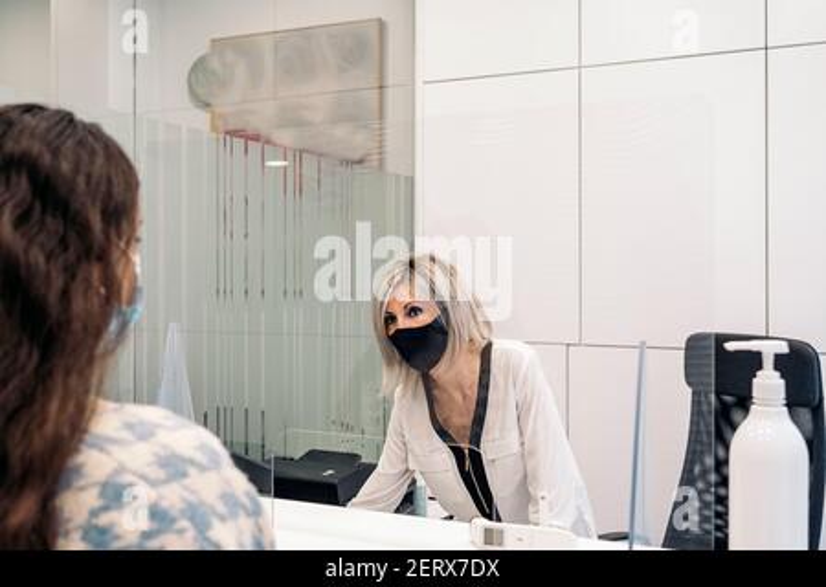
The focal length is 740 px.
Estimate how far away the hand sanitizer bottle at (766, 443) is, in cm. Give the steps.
Endpoints: (765, 339), (770, 550)
Physical size ≈ 21.6 cm
Size in the image = √((770 - 765)² + (550 - 339)²) = 211 px
Depth = focal length · physical size / size in the image = 740 · 21.6 / 211 = 75.8 cm
